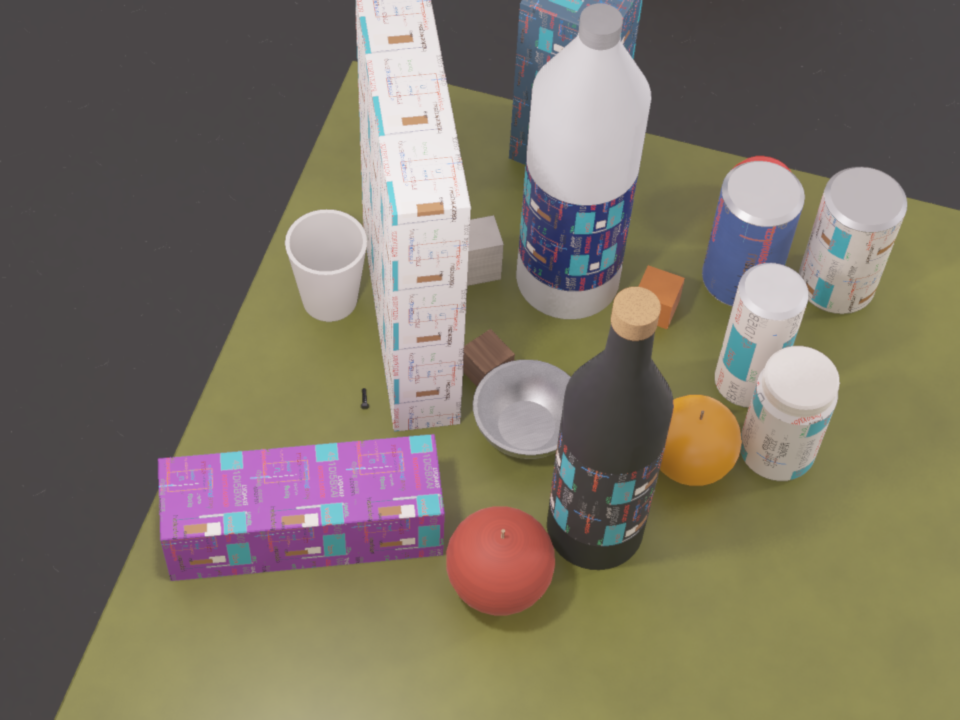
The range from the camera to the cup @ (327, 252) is 1.47 m.
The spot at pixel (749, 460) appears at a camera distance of 1.40 m.
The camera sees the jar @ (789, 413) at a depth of 1.33 m.
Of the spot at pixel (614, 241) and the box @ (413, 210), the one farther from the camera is the spot at pixel (614, 241).
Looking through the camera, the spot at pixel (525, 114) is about 1.52 m away.
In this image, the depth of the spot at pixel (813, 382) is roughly 1.33 m.
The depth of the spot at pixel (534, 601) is 1.31 m.
